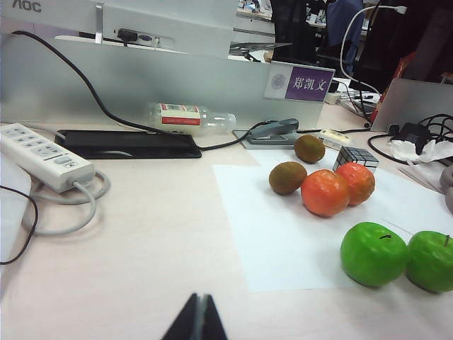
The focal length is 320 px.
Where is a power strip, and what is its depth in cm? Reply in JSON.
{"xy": [57, 166], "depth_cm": 45.3}
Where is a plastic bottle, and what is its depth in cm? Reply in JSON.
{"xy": [191, 120], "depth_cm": 68.1}
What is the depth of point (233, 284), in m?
0.389
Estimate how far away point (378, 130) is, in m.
0.987
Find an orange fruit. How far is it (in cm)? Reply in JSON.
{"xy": [324, 189], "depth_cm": 50.6}
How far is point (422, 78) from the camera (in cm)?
101.4
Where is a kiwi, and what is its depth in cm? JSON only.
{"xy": [287, 177], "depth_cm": 55.1}
